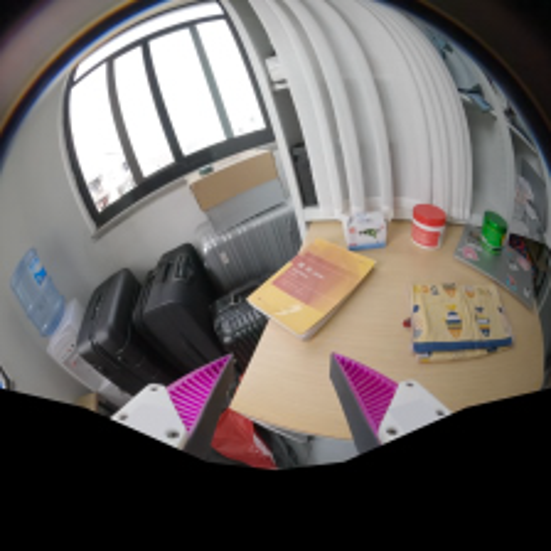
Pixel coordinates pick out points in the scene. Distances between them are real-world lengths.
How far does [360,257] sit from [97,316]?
3.013ft

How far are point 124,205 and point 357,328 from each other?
111.9 centimetres

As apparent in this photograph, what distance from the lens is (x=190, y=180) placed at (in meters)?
0.708

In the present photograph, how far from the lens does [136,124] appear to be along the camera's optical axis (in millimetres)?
688

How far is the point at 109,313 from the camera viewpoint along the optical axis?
0.592 m

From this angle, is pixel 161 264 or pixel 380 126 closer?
pixel 380 126

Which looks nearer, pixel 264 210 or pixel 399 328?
pixel 399 328

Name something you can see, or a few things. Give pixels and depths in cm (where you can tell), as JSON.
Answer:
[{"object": "water bottle", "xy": [38, 291]}, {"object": "fabric pouch", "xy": [456, 316], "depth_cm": 27.9}, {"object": "yellow book", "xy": [308, 289], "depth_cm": 42.1}, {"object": "red cup", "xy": [431, 225], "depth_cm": 39.5}, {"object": "light wooden table", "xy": [296, 370], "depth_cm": 32.2}]

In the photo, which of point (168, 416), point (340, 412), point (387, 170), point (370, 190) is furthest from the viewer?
point (370, 190)

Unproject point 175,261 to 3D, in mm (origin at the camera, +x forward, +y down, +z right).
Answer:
(832, -54, -418)

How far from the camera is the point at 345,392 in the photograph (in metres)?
0.108

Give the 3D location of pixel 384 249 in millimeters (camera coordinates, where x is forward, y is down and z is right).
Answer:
(483, -62, 270)

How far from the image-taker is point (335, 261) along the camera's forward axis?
1.504ft

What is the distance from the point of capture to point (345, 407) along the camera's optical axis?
10.3 centimetres

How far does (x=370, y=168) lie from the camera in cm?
46.6

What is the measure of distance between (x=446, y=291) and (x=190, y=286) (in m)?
0.783

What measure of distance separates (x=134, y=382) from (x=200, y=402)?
2.854 ft

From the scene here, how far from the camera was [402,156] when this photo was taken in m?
0.421
